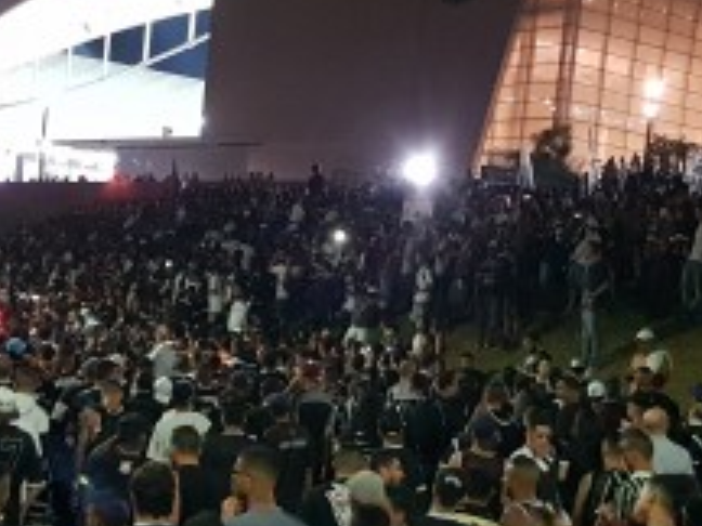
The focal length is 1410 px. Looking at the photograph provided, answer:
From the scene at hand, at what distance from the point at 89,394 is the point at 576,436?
3814 millimetres

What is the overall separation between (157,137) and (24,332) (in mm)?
32350

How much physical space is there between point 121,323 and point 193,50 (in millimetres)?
34165

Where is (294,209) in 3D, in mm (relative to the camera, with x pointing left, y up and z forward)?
(1051, 978, 25822)

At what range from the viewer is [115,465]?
8.38 meters

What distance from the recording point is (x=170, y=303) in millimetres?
24251

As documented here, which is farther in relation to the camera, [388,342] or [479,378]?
[388,342]

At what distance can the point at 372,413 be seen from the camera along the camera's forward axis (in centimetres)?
1222

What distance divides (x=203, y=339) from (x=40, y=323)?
274 cm

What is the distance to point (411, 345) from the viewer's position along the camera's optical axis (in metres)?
18.8

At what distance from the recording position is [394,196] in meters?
25.3

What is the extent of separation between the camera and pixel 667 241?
777 inches

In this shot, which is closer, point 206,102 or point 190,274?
point 190,274

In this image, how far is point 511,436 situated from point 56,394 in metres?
4.05

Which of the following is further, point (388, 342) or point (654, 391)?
point (388, 342)

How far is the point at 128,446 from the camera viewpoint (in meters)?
8.57

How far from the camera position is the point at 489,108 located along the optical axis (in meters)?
37.3

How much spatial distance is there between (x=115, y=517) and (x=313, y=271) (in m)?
16.1

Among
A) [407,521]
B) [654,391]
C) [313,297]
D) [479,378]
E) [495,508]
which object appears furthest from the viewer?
[313,297]

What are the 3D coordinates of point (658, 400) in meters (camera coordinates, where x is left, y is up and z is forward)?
(-2.09, -0.95, 9.85)

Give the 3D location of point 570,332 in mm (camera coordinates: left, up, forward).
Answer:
(-3163, -1020, 20768)

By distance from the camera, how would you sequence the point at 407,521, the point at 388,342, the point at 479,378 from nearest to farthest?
the point at 407,521
the point at 479,378
the point at 388,342

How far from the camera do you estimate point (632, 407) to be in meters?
10.6
